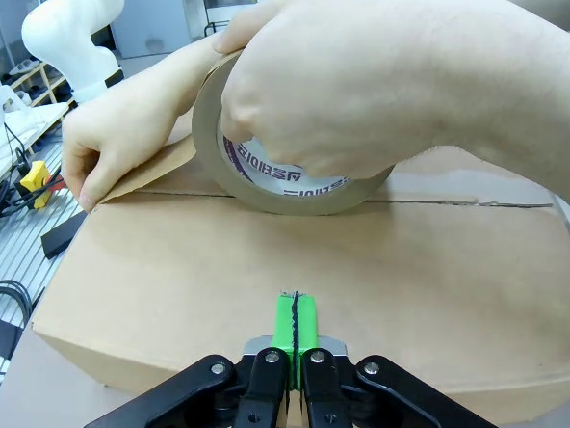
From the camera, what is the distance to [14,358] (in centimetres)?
25.4

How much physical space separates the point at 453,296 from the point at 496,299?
0.025m

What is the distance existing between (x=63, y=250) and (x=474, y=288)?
63.9cm

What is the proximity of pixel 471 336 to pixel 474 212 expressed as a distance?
0.302 feet

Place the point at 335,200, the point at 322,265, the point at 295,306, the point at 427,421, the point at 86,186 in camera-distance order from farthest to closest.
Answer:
the point at 86,186 > the point at 335,200 > the point at 322,265 > the point at 295,306 > the point at 427,421

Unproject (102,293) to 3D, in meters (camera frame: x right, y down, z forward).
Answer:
(-0.107, 0.046, 0.182)

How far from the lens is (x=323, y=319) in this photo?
0.160 metres

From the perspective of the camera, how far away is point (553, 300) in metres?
0.147

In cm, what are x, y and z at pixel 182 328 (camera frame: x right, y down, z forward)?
(-5.1, 5.7, 16.4)

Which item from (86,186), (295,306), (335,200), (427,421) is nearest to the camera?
(427,421)

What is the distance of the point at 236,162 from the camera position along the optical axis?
0.675 ft

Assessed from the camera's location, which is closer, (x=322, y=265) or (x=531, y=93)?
(x=531, y=93)

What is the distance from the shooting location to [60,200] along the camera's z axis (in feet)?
2.151

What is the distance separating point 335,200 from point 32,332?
32.3cm

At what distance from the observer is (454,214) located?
0.671 ft

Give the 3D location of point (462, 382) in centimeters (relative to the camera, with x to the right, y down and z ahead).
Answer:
(8.1, 7.5, 13.1)

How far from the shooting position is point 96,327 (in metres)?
0.167

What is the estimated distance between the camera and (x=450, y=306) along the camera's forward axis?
0.514 feet

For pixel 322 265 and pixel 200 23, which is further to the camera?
pixel 200 23

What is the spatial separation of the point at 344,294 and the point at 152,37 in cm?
413.0

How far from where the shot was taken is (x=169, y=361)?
15.3 centimetres

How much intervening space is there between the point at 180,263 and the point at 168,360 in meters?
0.059

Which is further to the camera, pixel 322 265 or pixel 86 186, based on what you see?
pixel 86 186
